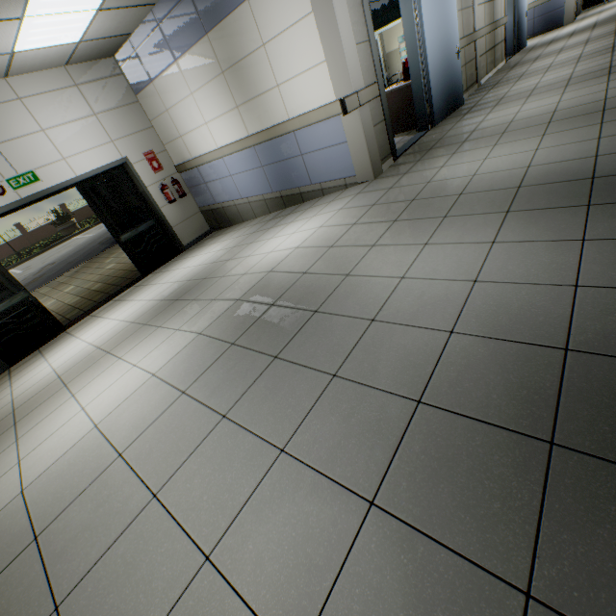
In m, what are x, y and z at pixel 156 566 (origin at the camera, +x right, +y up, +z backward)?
(-0.64, -1.09, -1.30)

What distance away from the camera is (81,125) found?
5926mm

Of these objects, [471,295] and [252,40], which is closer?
[471,295]

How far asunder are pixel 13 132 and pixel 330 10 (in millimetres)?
5552

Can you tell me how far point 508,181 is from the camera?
3.00 metres

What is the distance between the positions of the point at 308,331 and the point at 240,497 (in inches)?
43.9

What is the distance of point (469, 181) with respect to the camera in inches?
131

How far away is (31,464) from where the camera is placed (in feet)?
7.22

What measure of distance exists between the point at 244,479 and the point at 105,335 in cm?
383

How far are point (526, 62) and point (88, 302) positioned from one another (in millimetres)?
12858

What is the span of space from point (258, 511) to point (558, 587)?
103 cm

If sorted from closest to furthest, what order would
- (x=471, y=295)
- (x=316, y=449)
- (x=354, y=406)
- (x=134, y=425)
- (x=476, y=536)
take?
(x=476, y=536)
(x=316, y=449)
(x=354, y=406)
(x=471, y=295)
(x=134, y=425)

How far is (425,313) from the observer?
194 cm

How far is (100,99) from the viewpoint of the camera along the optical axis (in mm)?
6105

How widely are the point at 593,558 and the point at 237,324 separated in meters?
2.35

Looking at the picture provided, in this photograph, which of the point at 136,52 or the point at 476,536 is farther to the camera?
the point at 136,52

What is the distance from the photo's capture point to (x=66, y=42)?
4840mm

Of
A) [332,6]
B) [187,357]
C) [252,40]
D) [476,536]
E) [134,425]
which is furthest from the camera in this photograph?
[252,40]

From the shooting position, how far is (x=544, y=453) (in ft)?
3.70

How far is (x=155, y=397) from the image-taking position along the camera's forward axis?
2.25m

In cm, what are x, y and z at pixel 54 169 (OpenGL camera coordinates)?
(-469, 256, -570)

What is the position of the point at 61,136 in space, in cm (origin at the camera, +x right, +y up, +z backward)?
(-458, 319, -572)

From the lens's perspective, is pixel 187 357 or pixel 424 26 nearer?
pixel 187 357
